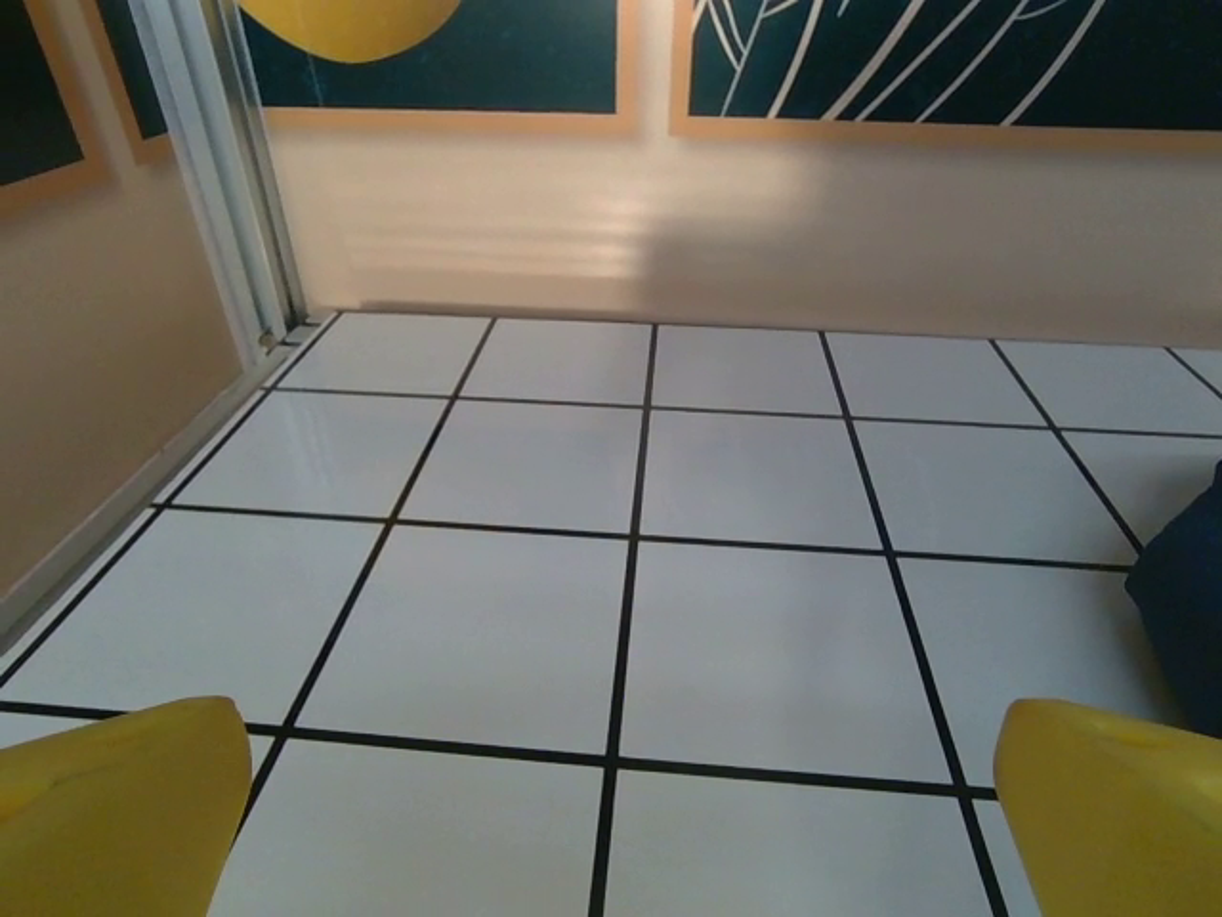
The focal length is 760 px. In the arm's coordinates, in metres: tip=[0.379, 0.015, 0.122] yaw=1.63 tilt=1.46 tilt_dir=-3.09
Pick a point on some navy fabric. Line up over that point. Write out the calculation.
Navy fabric: pixel (1173, 583)
Where the gripper would land: below the image
Error right in the image ≈ 0.177 m
Error up in the image ≈ 0.117 m
Image right, in the arm's axes = (cos(yaw), sin(yaw)) = (cos(1.63), sin(1.63)) = (-0.059, 0.998)
Image up, in the arm's axes = (-sin(yaw), cos(yaw)) = (-0.998, -0.059)
Move = error right · image right + error up · image up = 0.177 · (-0.059, 0.998) + 0.117 · (-0.998, -0.059) = (-0.127, 0.170) m
Goal = tip + move = (0.379, 0.015) + (-0.127, 0.170) = (0.252, 0.185) m
Length of the move = √((-0.127)² + 0.170²) = 0.212 m
Lined up to begin with (within 0.02 m)? 0.212 ≥ 0.02, so no
